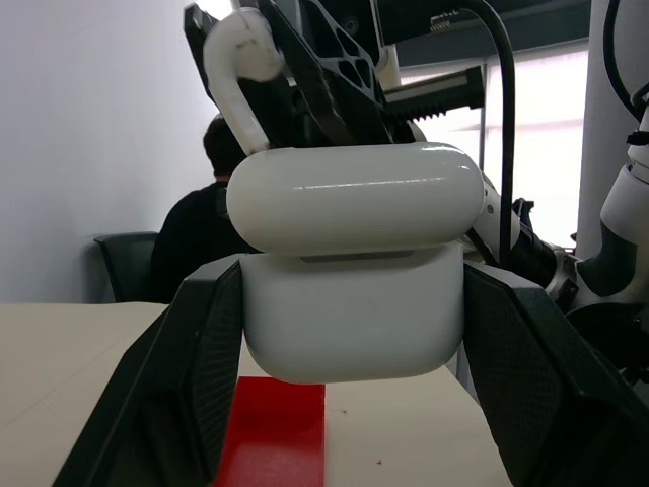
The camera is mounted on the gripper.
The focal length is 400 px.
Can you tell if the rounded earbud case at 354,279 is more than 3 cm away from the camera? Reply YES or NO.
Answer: YES.
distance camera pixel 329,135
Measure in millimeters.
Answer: Close to 103 mm.
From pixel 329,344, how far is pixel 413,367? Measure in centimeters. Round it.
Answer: Looks like 2 cm.
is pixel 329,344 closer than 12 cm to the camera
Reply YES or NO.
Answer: YES.
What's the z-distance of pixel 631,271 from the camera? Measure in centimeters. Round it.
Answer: The camera is 28 cm from pixel 631,271.
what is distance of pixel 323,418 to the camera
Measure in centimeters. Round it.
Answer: Roughly 34 cm from the viewpoint.
